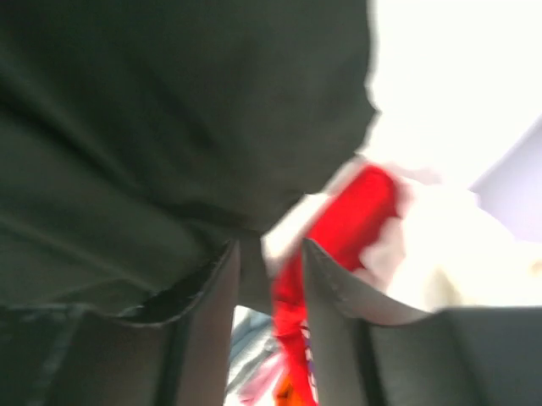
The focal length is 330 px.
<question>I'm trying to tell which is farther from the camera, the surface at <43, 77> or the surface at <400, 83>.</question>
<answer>The surface at <400, 83>.</answer>
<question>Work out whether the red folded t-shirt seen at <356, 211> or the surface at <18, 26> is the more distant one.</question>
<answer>The red folded t-shirt seen at <356, 211>.</answer>
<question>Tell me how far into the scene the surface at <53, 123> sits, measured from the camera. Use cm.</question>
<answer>12 centimeters.</answer>
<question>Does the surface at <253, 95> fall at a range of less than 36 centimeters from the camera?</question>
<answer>Yes.</answer>
